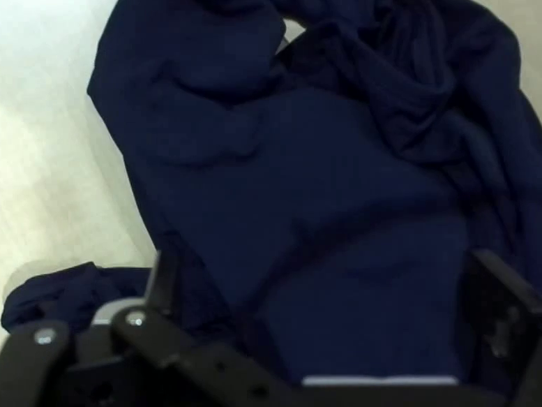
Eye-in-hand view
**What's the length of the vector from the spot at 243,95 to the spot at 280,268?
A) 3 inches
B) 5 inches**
A) 3 inches

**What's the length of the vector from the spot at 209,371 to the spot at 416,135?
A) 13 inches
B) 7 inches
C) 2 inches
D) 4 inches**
B) 7 inches

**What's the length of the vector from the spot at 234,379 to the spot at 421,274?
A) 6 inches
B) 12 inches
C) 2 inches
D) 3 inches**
A) 6 inches

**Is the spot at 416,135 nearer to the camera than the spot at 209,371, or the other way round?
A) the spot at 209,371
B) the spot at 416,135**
A) the spot at 209,371

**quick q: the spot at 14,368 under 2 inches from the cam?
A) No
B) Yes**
A) No

